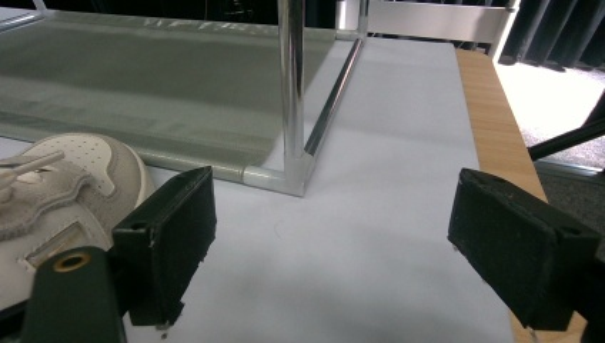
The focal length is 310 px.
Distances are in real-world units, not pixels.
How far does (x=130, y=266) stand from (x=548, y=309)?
3.51 inches

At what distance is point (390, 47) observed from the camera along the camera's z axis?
0.352 meters

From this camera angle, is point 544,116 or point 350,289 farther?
point 544,116

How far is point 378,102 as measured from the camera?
0.257 meters

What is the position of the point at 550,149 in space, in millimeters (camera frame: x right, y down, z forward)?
(866, -76, 1074)

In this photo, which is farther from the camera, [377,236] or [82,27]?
[82,27]

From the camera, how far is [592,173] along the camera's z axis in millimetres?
1159

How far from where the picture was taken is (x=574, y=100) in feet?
4.858

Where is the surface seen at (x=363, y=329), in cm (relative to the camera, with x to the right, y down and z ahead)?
(2.4, 6.1, 12.0)

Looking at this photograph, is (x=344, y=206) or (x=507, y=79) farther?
(x=507, y=79)

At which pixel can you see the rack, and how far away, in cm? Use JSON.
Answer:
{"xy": [293, 92], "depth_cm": 13.5}

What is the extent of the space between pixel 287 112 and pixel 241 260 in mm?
72

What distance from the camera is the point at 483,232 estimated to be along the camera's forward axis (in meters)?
0.082

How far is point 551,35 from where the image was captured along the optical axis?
1.631 m

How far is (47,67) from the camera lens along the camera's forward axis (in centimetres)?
31.4

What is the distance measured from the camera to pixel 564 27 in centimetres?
165.9

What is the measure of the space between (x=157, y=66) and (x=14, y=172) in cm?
24.2

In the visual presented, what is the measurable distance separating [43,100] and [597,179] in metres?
1.576
